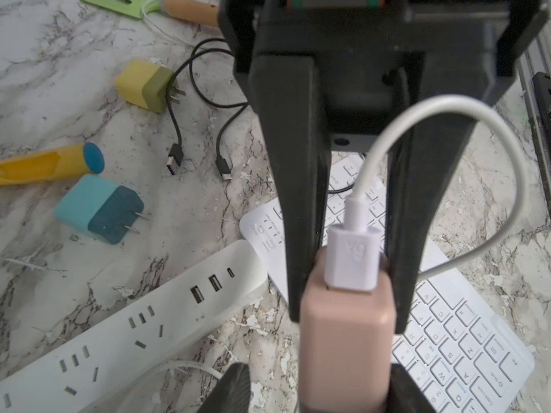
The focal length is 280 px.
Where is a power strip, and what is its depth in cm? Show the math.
Position in the image: (100, 350)
Opposite edges: (70, 339), (106, 399)
Apparent size = sqrt((106 - 70)**2 + (399 - 339)**2) = 70 px
Physical size ~ 4.3 cm
Distance = focal length * physical size / apparent size = 280 * 4.3 / 70 = 17.2 cm
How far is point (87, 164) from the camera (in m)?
0.234
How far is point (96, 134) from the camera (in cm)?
28.2
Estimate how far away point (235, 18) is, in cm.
8.5
